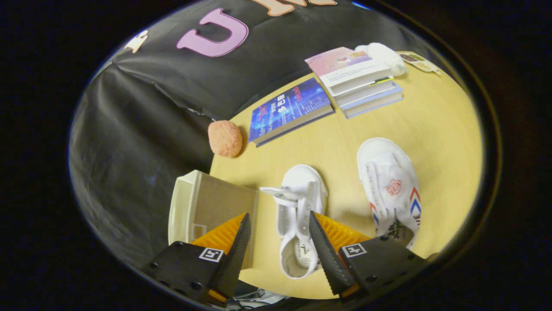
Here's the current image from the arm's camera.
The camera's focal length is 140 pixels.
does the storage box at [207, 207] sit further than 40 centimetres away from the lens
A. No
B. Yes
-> A
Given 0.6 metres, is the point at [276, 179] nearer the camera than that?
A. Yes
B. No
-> A
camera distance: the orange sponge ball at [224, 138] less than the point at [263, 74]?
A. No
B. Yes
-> B
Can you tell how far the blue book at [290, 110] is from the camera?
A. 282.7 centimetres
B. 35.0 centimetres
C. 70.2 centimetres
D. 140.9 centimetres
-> B
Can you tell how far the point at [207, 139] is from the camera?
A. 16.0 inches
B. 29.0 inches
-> B
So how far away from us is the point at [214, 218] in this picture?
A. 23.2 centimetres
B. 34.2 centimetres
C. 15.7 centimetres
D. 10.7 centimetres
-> A
